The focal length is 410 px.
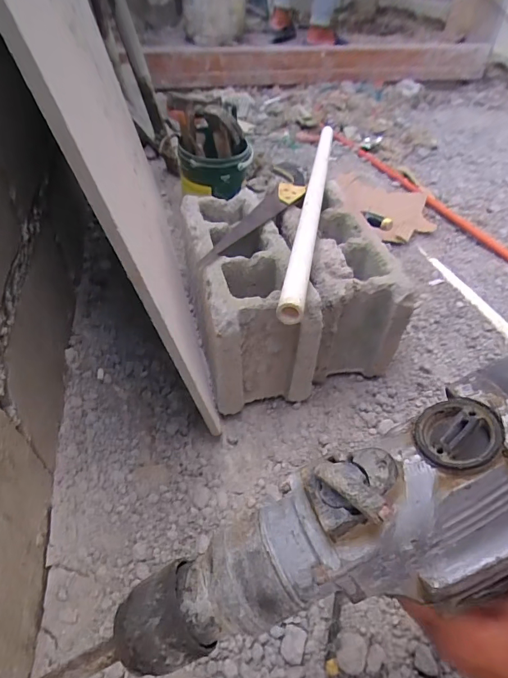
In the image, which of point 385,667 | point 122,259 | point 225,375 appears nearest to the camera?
point 122,259

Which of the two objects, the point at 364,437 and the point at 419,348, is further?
the point at 419,348

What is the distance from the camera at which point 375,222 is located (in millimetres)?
1037

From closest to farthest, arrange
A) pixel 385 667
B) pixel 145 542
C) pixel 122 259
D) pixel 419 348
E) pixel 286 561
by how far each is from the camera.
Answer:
pixel 286 561 < pixel 122 259 < pixel 385 667 < pixel 145 542 < pixel 419 348

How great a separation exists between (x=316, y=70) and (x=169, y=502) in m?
2.253

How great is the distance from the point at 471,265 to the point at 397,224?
21.0 cm

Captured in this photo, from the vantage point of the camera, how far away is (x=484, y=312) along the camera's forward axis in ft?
2.865

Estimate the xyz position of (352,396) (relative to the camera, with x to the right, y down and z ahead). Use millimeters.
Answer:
(169, 99, 700)

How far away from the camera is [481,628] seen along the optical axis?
0.264 metres

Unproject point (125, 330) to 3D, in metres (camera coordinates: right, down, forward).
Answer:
(-0.240, -0.015, 0.755)

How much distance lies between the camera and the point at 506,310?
2.878ft

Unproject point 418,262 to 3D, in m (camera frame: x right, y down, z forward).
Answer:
(0.414, -0.193, 1.022)

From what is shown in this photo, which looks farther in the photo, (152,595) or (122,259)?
(122,259)

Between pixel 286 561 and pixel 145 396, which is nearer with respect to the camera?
pixel 286 561

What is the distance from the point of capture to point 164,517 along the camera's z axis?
52.7 cm

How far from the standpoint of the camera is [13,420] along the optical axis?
439 millimetres

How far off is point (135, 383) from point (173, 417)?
9.6 cm

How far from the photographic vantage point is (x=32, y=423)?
485 millimetres

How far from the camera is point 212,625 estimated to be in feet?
0.757

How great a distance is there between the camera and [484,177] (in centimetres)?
146.1

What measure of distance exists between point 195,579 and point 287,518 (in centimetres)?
6.8

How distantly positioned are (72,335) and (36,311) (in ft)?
0.532

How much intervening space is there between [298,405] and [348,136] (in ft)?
4.457
